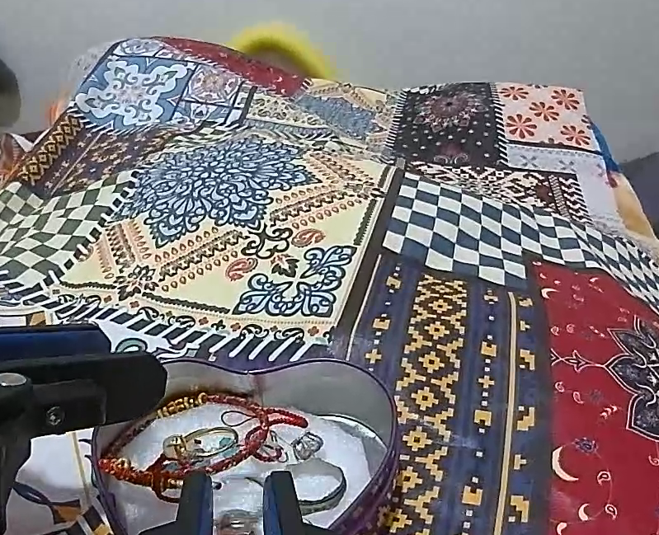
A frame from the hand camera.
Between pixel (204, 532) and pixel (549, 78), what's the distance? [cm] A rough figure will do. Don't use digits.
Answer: One hundred forty-six centimetres.
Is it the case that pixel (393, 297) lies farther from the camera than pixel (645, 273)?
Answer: Nope.
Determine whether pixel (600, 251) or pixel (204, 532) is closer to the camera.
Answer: Pixel (204, 532).
